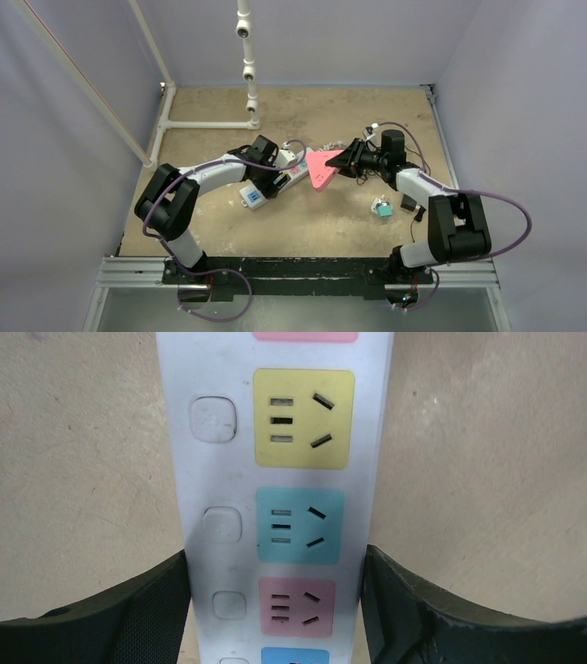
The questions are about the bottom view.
Prompt: Hey, how wide's the pink socket at 297,607?
1) 3.1 centimeters 2) 5.2 centimeters
Response: 1

Prompt: how far between the pink socket at 297,607 and the power strip at 208,470
1) 17.7 centimeters 2) 6.6 centimeters 3) 10.9 centimeters
Response: 2

